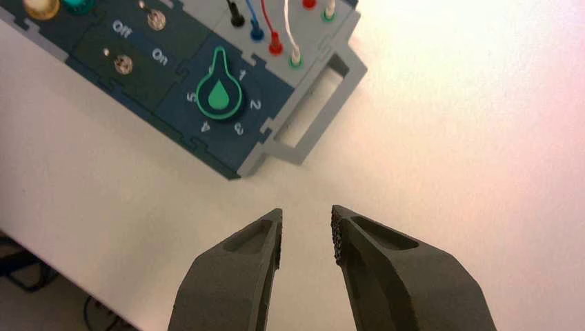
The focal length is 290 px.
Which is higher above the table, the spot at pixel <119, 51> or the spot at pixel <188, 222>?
the spot at pixel <119, 51>
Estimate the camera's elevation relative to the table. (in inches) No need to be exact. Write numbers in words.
fifteen inches
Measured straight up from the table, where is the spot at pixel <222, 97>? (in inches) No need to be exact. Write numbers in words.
four inches
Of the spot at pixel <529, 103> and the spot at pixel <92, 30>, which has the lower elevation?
the spot at pixel <529, 103>
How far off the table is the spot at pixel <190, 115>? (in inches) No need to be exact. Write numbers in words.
three inches
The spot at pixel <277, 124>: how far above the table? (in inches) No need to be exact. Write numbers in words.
three inches
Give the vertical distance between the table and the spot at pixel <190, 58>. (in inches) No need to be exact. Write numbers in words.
three inches
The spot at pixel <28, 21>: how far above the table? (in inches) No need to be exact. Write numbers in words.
three inches
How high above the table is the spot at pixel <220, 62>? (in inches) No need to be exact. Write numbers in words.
four inches
